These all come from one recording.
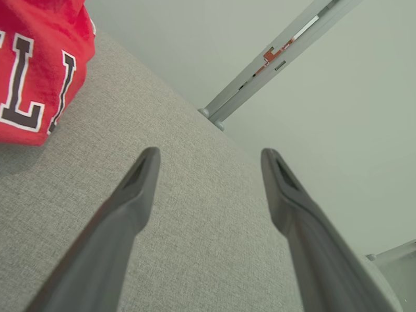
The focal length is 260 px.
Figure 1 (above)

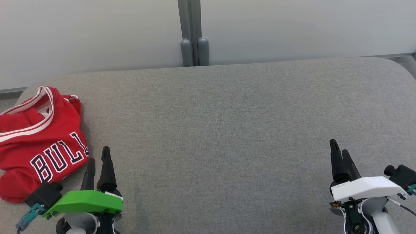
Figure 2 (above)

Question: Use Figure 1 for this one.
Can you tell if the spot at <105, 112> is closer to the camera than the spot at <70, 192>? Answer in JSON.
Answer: {"answer": false}

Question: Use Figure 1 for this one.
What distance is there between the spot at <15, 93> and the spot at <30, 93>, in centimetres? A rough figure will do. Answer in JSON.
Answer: {"answer_cm": 1}

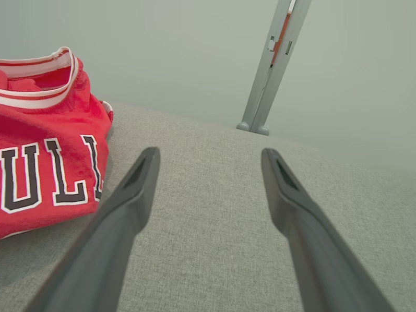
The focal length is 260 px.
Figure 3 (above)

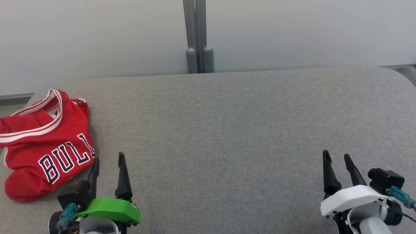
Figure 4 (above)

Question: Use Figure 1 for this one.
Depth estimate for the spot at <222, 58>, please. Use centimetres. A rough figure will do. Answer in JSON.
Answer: {"answer_cm": 68}

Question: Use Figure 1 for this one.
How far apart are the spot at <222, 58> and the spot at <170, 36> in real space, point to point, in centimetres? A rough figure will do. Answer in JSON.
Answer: {"answer_cm": 15}

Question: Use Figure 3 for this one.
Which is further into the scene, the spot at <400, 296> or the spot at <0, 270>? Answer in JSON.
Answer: {"answer": "spot at <400, 296>"}

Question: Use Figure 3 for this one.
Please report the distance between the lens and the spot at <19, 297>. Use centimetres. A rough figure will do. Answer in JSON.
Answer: {"answer_cm": 18}

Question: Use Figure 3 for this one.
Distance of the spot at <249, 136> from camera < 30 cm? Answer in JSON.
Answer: {"answer": false}

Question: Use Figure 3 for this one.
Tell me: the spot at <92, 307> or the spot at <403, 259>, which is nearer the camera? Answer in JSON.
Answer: {"answer": "spot at <92, 307>"}

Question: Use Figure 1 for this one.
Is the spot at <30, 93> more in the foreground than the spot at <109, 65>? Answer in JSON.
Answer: {"answer": true}

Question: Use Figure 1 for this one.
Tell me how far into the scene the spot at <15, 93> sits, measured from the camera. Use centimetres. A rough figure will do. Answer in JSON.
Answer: {"answer_cm": 15}

